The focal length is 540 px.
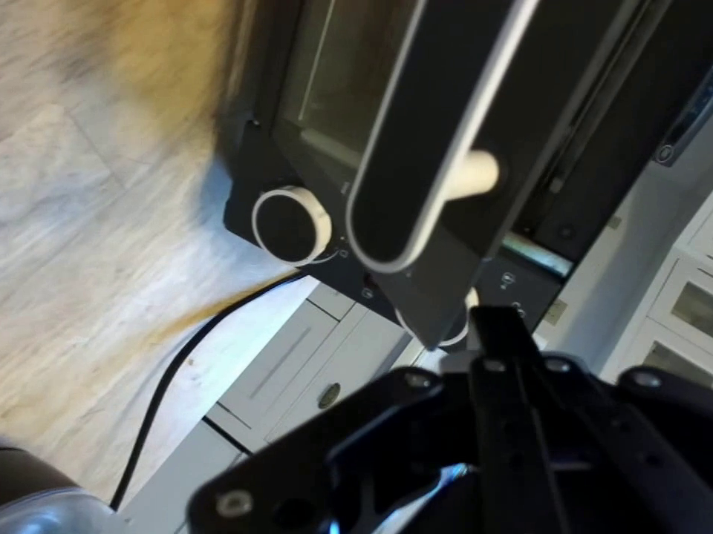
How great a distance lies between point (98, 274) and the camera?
0.298m

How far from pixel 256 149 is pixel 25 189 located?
0.105 metres

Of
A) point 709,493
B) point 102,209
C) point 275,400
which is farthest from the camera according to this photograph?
point 275,400

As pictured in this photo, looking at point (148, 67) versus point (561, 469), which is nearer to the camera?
point (561, 469)

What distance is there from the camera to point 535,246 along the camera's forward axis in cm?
25.8

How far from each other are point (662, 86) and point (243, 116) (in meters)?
0.217

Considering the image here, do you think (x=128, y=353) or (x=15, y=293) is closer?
(x=15, y=293)

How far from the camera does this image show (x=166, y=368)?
41.3cm

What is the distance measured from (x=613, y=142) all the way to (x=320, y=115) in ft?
0.464

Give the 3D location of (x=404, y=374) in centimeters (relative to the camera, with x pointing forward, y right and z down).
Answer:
(11.9, 1.1, 2.4)

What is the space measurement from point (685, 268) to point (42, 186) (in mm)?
1999

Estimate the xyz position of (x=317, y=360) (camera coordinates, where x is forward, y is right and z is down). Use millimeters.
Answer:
(1462, -102, 251)

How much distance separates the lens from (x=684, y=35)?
19.9 centimetres

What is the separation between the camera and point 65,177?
0.247m

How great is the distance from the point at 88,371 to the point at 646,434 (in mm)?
328

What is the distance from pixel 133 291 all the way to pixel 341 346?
3.834 ft

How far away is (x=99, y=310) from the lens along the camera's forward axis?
31.6 cm

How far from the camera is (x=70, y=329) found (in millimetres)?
305

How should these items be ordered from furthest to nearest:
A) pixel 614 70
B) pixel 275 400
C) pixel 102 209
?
1. pixel 275 400
2. pixel 102 209
3. pixel 614 70

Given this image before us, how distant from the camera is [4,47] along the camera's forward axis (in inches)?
7.75

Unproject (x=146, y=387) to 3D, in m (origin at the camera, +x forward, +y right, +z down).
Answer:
(0.404, -0.150, 0.087)

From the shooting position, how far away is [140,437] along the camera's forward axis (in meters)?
0.392

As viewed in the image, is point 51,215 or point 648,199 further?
point 648,199
